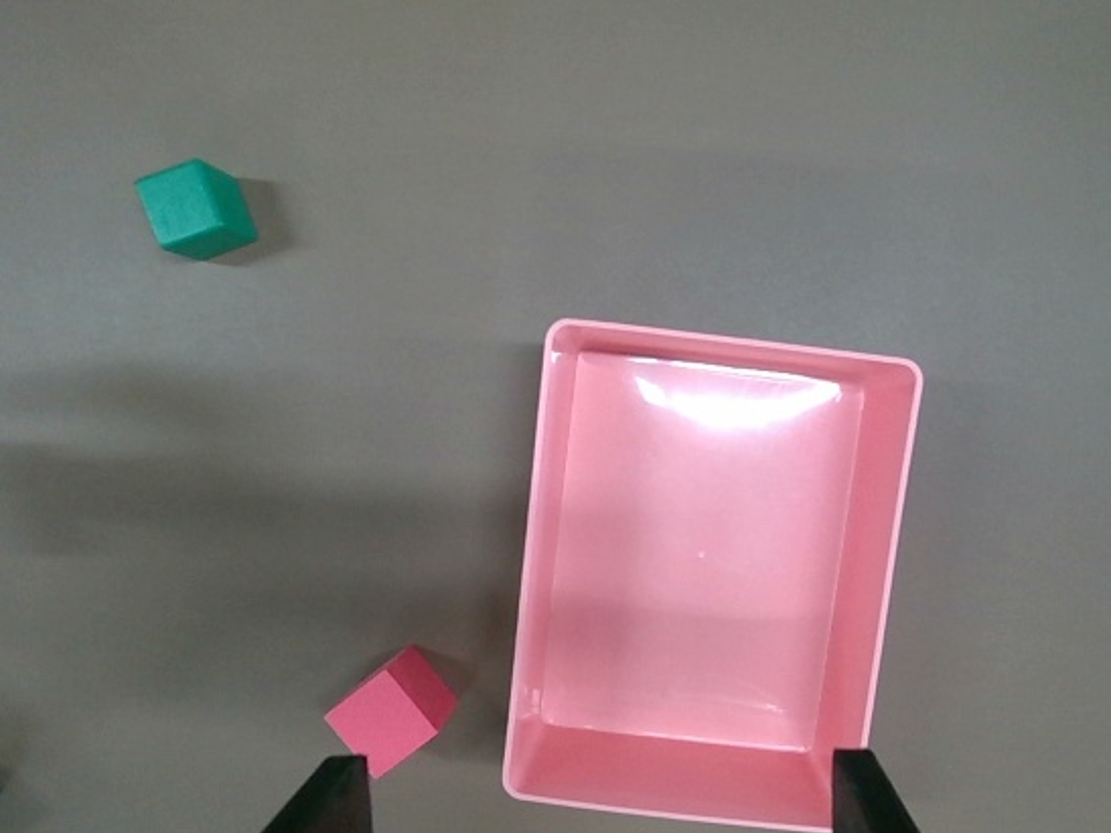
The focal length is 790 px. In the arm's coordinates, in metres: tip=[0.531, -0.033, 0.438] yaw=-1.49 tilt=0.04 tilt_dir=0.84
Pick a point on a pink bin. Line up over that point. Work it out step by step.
Pink bin: at (882, 517)
Spot straight below the gripper: (650, 507)
Gap right in the image ≈ 0.158 m
Gap up in the image ≈ 0.001 m
Image right, in the arm's axes = (cos(yaw), sin(yaw)) = (cos(-1.49), sin(-1.49)) = (0.081, -0.997)
Image up, in the arm's axes = (-sin(yaw), cos(yaw)) = (0.997, 0.081)
Move = gap right × image right + gap up × image up = 0.158 × (0.081, -0.997) + 0.001 × (0.997, 0.081) = (0.014, -0.157) m
Goal = tip + move = (0.531, -0.033) + (0.014, -0.157) = (0.545, -0.190) m
Length of the move = √(0.014² + (-0.157)²) = 0.158 m
Lined up before moving (within 0.02 m)? 0.158 ≥ 0.02, so no
